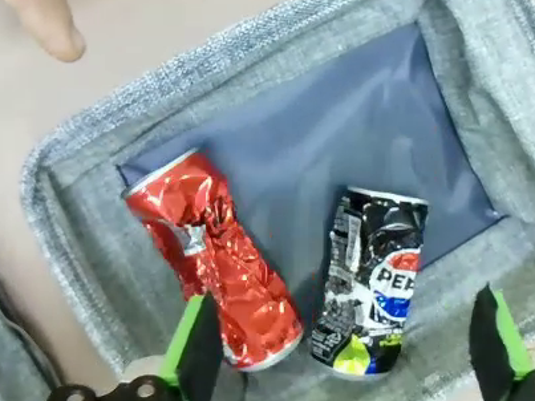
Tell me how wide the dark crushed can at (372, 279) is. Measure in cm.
5.3cm.
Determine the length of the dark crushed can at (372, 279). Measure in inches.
4.3in.
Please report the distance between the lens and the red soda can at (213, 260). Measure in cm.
25.3cm.
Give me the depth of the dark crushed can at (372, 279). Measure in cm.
27.1cm.
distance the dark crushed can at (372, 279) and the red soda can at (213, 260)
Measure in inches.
3.6in.
